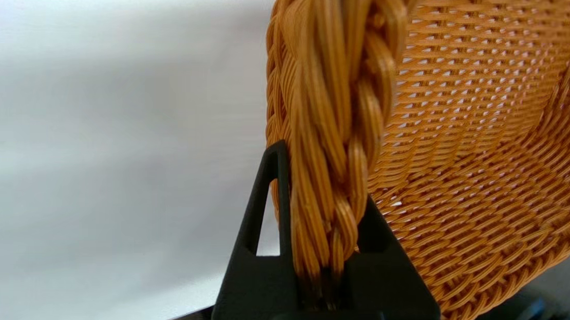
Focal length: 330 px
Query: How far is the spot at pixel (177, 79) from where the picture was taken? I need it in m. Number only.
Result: 0.204
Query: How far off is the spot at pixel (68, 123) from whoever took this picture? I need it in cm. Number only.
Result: 18.1
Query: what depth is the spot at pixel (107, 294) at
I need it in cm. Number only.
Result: 22.5
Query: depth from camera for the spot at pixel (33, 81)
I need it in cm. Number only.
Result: 16.8
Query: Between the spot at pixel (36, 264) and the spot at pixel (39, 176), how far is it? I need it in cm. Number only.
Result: 5.7
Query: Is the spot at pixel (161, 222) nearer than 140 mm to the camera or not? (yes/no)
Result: No
